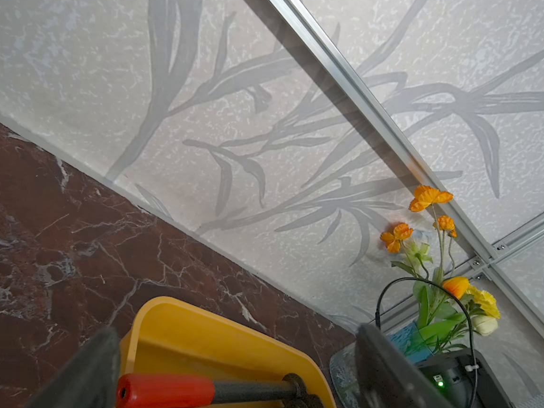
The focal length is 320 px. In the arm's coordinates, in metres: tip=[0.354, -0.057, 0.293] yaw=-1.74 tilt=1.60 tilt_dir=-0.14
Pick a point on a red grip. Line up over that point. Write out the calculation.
Red grip: at (143, 391)
Where the gripper would land: below the image
Gap right in the image ≈ 0.067 m
Gap up in the image ≈ 0.096 m
Image right, in the arm's axes = (cos(yaw), sin(yaw)) = (cos(-1.74), sin(-1.74)) = (-0.168, -0.986)
Image up, in the arm's axes = (-sin(yaw), cos(yaw)) = (0.986, -0.168)
Move = gap right × image right + gap up × image up = 0.067 × (-0.168, -0.986) + 0.096 × (0.986, -0.168) = (0.083, -0.082) m
New position = tip + move = (0.354, -0.057) + (0.083, -0.082) = (0.437, -0.139) m
Distance to move = √(0.083² + (-0.082)²) = 0.117 m
Already lined up (within 0.02 m)? 0.117 ≥ 0.02, so no
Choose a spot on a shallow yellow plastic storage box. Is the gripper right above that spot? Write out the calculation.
Shallow yellow plastic storage box: at (180, 339)
Where the gripper would land: below the image
Gap right in the image ≈ 0.138 m
Gap up in the image ≈ 0.215 m
Image right, in the arm's axes = (cos(yaw), sin(yaw)) = (cos(-1.74), sin(-1.74)) = (-0.168, -0.986)
Image up, in the arm's axes = (-sin(yaw), cos(yaw)) = (0.986, -0.168)
Move = gap right × image right + gap up × image up = 0.138 × (-0.168, -0.986) + 0.215 × (0.986, -0.168) = (0.189, -0.172) m
New position = tip + move = (0.354, -0.057) + (0.189, -0.172) = (0.543, -0.229) m
Distance to move = √(0.189² + (-0.172)²) = 0.256 m
Lined up (within 0.02 m)? 0.256 ≥ 0.02, so no
